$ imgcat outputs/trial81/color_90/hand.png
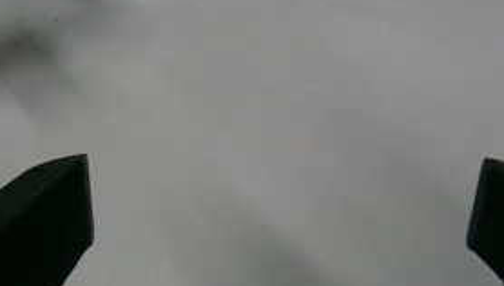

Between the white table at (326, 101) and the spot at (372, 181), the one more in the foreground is the spot at (372, 181).
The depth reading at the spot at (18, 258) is 6.6 cm.
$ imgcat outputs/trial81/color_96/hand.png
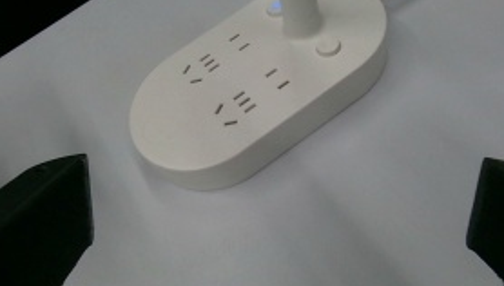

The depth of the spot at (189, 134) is 23.6 cm.
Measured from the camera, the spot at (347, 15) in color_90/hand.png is 25.0 cm away.
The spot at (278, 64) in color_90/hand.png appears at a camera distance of 24.2 cm.
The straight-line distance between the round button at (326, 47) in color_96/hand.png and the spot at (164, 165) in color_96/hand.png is 12.0 cm.
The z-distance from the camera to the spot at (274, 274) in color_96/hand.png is 21.2 cm.
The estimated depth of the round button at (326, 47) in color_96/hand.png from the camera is 23.9 cm.
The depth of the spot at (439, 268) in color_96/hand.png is 19.3 cm.
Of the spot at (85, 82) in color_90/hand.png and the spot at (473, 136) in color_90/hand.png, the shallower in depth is the spot at (473, 136) in color_90/hand.png.
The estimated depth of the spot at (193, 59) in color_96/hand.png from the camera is 26.9 cm.
